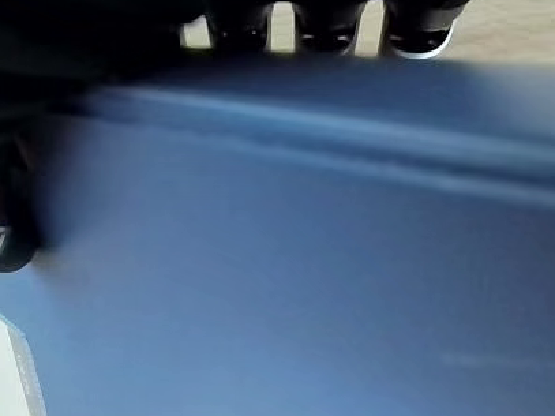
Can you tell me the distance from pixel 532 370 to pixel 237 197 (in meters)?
0.043

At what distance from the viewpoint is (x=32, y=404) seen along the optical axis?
123 mm

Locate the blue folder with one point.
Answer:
(353, 319)

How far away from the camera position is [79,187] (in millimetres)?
78

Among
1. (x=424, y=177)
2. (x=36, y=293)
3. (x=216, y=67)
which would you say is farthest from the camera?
(x=36, y=293)

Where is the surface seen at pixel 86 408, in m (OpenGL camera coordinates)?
(-0.051, -0.054, -0.109)

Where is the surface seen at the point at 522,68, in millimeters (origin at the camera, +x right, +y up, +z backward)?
(38, 22, -73)

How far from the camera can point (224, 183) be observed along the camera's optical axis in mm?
62

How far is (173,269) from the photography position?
74 millimetres

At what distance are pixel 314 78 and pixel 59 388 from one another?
0.106m

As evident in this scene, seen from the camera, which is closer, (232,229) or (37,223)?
(232,229)

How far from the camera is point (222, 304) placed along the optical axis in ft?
0.238

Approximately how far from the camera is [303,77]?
0.226ft

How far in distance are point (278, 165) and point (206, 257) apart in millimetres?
22

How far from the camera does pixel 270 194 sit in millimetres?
60

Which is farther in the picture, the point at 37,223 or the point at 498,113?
the point at 37,223

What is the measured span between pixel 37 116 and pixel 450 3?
78 mm

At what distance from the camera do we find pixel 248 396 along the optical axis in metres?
0.085
